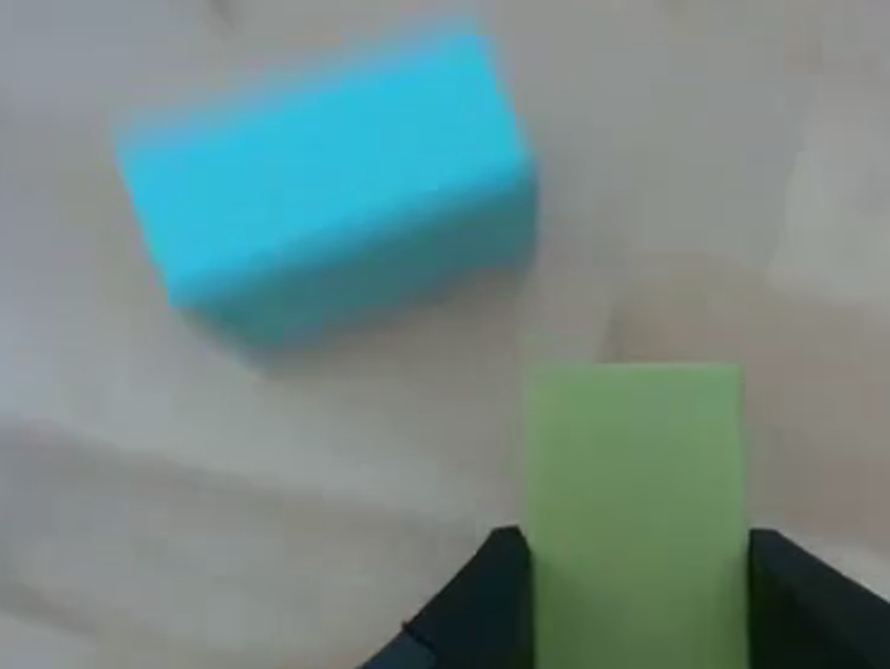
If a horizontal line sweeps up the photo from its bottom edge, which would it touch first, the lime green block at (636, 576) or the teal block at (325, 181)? The lime green block.
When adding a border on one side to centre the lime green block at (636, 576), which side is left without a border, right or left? Left.
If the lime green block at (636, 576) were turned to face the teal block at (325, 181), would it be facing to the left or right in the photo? Left.
